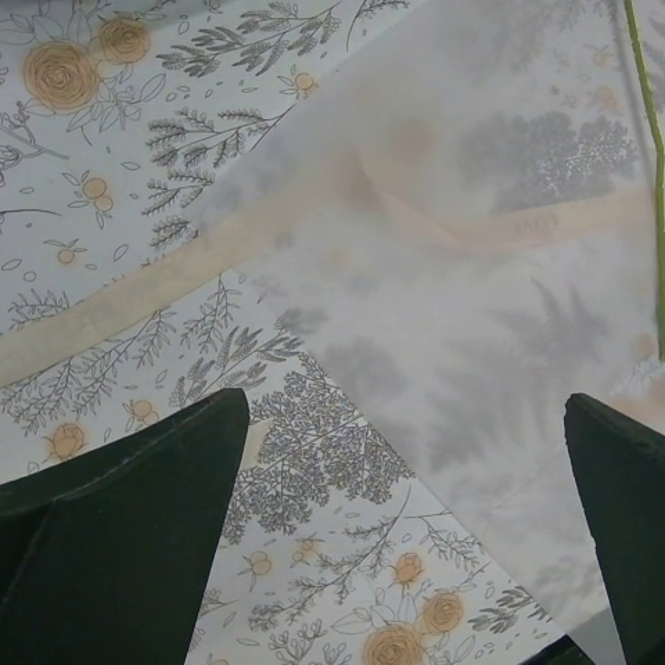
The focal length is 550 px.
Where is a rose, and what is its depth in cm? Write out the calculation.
Location: (61, 76)
Edge pixels: (60, 42), (60, 110)
Span in the image = 110 − 42 = 68 px
Actual span ≈ 3.8 cm
Depth = focal length × actual span ÷ span in the image = 550 × 3.8 ÷ 68 = 30.7 cm
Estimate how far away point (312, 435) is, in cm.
33.8
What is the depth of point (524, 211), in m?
0.36
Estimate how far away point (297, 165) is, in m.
0.33
